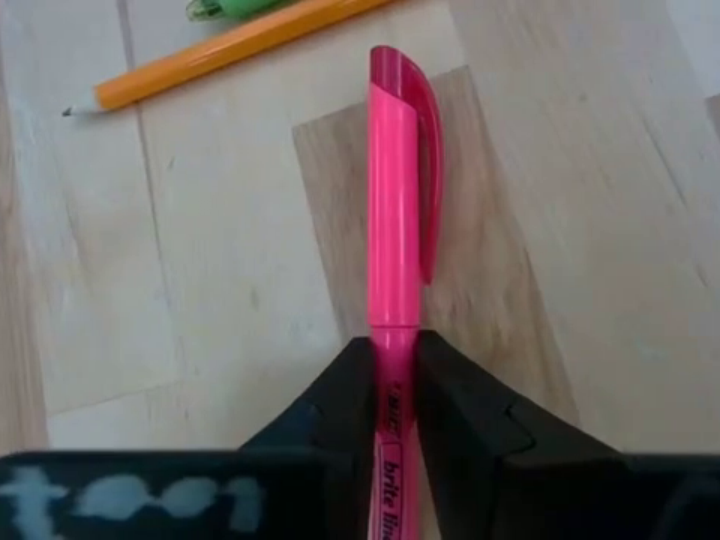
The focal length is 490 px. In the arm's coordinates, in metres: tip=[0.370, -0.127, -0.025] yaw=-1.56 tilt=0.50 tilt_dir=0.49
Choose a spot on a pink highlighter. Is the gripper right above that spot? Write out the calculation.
Pink highlighter: at (392, 195)
Where the gripper would land: (401, 359)
Error right in the image ≈ 0.002 m
Error up in the image ≈ 0.031 m
Image right, in the arm's axes = (cos(yaw), sin(yaw)) = (cos(-1.56), sin(-1.56)) = (0.011, -1.000)
Image up, in the arm's axes = (-sin(yaw), cos(yaw)) = (1.000, 0.011)
Move = error right × image right + error up × image up = 0.002 × (0.011, -1.000) + 0.031 × (1.000, 0.011) = (0.031, -0.002) m
Target = tip + move = (0.370, -0.127) + (0.031, -0.002) = (0.401, -0.129) m
Length of the move = √(0.031² + (-0.002)²) = 0.031 m
Lined up (within 0.02 m)? 0.031 ≥ 0.02, so no
